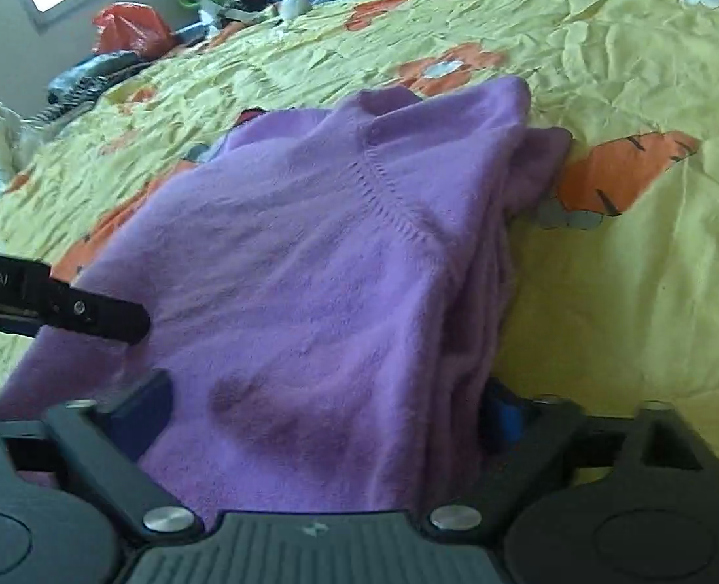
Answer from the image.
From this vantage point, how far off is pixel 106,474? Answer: 65 mm.
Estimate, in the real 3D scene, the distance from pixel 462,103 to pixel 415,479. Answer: 175 mm.
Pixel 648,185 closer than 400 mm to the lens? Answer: Yes.
